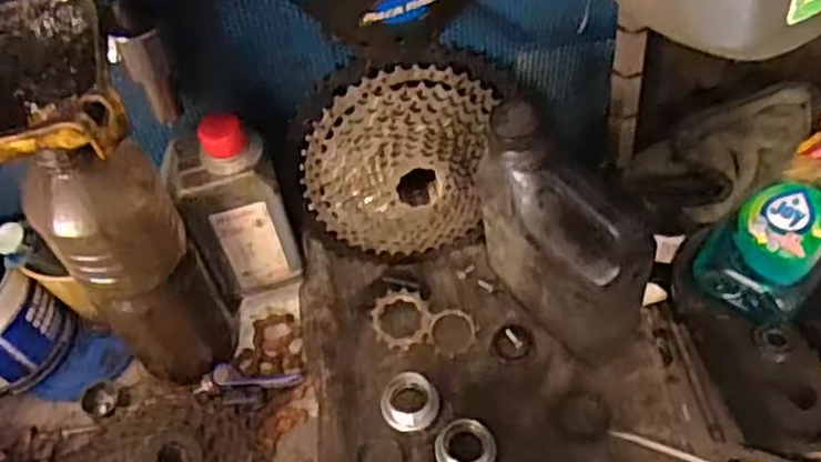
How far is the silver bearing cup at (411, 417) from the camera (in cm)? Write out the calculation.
Edges: (379, 401), (440, 401)
Real span ≈ 4.5 cm
Apparent span = 440 - 379 = 61 px
Focal length ≈ 780 px
Distance = focal length * real span / apparent span = 780 * 4.5 / 61 = 57.5 cm
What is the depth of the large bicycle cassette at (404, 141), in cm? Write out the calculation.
Edges: (300, 152), (483, 152)
Real span ≈ 14.1 cm
Apparent span = 483 - 300 = 183 px
Distance = focal length * real span / apparent span = 780 * 14.1 / 183 = 60.1 cm
